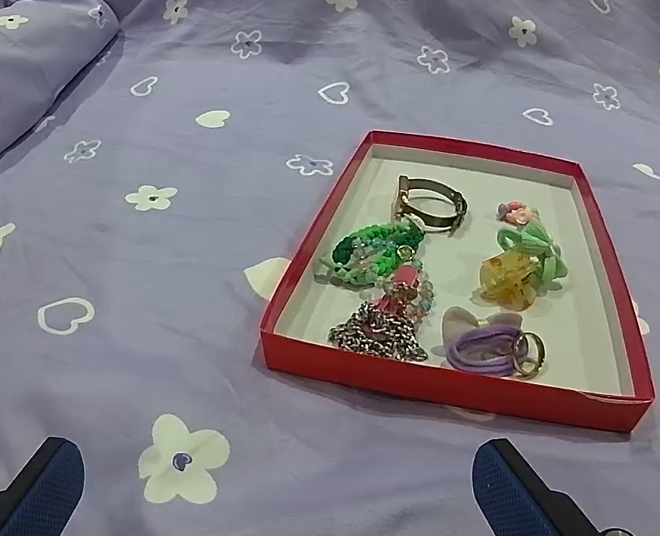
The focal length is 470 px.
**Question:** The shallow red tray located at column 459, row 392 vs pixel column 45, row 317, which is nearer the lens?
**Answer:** The shallow red tray located at column 459, row 392.

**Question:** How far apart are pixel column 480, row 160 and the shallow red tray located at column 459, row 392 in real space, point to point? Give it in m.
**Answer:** Approx. 0.283 metres.

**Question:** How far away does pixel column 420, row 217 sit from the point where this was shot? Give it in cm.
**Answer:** Approx. 35.0 centimetres.

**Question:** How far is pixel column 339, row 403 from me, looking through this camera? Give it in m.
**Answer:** Approx. 0.226 metres.

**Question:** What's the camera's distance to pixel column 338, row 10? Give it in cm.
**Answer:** Approx. 53.6 centimetres.

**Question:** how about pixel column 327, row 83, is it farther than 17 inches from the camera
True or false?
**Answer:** True.

